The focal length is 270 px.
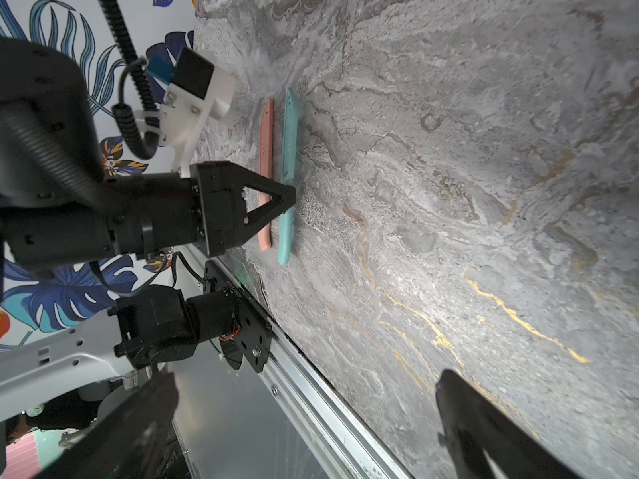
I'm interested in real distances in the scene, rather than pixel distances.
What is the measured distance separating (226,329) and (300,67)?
33.2 cm

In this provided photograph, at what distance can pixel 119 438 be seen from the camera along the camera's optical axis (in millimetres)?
65

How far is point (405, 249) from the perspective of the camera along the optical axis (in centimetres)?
21.2

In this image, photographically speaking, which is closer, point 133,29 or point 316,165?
point 316,165

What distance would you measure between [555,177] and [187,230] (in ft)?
0.79

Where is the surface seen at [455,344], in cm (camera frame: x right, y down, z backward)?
(9.4, 6.8, -19.3)

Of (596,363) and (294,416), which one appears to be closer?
(596,363)

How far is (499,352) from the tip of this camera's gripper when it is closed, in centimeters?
14.1

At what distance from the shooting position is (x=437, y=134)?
188 millimetres

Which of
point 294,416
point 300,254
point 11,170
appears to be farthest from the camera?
point 294,416

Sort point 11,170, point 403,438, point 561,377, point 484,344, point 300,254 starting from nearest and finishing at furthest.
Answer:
1. point 11,170
2. point 561,377
3. point 484,344
4. point 403,438
5. point 300,254

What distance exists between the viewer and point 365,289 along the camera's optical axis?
24.3 cm

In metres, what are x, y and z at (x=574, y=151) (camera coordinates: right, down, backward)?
(0.131, -0.042, -0.143)

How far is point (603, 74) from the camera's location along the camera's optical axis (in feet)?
0.44

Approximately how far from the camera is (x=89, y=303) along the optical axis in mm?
533

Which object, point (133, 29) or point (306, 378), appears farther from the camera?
point (133, 29)

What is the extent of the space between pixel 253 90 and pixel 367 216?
23.0cm

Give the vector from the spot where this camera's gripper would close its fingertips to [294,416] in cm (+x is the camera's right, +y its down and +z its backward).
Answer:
(-2.8, 15.2, -23.2)

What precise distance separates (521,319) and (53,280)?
692 mm

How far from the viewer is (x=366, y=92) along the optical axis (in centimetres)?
22.5

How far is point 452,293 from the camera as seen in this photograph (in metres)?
0.19

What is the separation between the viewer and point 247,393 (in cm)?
41.0

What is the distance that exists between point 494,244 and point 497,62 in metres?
0.10

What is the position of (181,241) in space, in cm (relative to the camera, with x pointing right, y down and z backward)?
(-11.2, 0.1, -21.2)

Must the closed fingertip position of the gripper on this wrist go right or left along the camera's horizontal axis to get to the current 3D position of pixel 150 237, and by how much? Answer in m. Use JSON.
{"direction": "left", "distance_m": 0.122}

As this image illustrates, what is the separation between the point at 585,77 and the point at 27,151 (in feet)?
0.92

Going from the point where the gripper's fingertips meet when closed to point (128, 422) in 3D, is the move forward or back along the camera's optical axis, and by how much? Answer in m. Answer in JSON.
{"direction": "back", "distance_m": 0.028}
